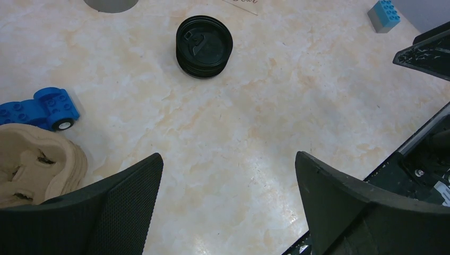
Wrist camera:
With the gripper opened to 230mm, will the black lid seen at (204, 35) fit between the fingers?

yes

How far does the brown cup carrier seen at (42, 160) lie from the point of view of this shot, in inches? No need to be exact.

11in from the camera.

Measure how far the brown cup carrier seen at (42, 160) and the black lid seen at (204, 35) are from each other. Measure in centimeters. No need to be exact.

About 29cm, straight-line.

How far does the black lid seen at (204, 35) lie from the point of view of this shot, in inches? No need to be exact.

Estimated at 15in.

